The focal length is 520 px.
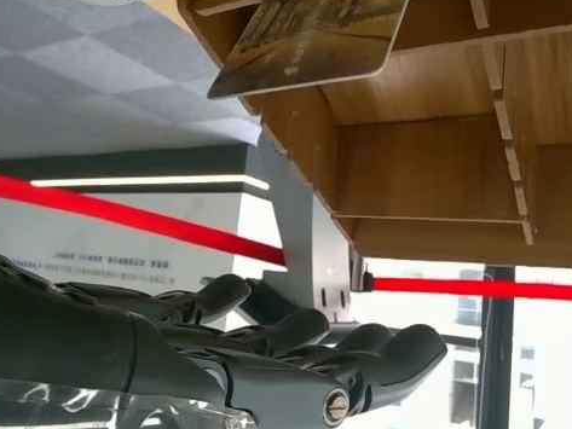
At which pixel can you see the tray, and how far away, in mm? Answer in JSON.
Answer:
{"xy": [565, 187], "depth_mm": 239}

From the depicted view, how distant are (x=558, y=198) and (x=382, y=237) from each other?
89 millimetres

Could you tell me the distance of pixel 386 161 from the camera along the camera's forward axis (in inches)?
10.48

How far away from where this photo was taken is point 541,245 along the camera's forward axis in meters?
0.24

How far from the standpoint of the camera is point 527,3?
0.15 meters

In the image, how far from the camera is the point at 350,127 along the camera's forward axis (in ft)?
0.93

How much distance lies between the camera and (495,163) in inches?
9.33

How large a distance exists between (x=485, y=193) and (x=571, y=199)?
1.61 inches

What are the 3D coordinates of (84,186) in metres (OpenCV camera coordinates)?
(-1.586, -0.222, 4.144)

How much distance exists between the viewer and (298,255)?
1.35 meters

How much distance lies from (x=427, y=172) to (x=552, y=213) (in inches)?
2.38

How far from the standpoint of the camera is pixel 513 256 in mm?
245

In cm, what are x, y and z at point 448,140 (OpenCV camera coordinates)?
(8.0, -3.6, 25.2)

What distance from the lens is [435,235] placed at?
0.874 ft

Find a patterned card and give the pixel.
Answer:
[312, 23]
